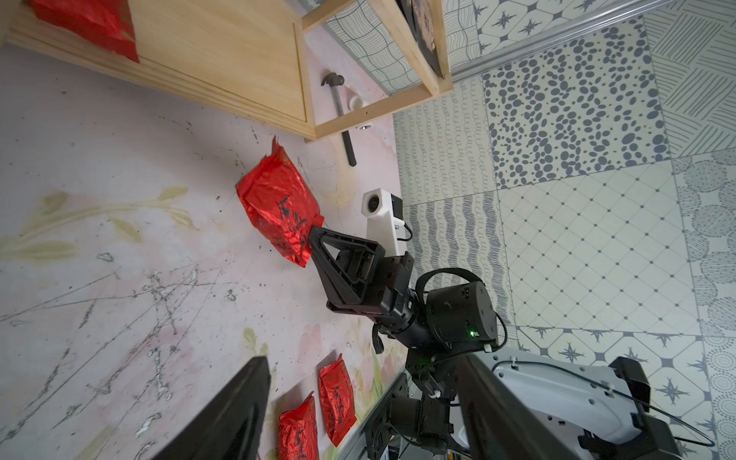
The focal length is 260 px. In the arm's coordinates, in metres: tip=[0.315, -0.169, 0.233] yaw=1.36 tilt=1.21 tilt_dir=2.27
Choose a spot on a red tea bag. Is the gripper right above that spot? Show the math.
Red tea bag: at (297, 422)
Going straight down, the gripper lands at: (125, 348)
Gap right in the picture ≈ 0.182 m
Gap up in the picture ≈ -0.085 m
Picture right, in the arm's axes = (cos(yaw), sin(yaw)) = (cos(1.36), sin(1.36)) = (0.209, 0.978)
Picture up, in the arm's axes = (-sin(yaw), cos(yaw)) = (-0.978, 0.209)
Move = gap right × picture right + gap up × picture up = 0.182 × (0.209, 0.978) + (-0.085) × (-0.978, 0.209) = (0.121, 0.160) m
Goal = tip + move = (0.315, -0.169) + (0.121, 0.160) = (0.436, -0.009) m
Length of the move = √(0.121² + 0.160²) = 0.201 m
Lined up (within 0.02 m)? 0.201 ≥ 0.02, so no
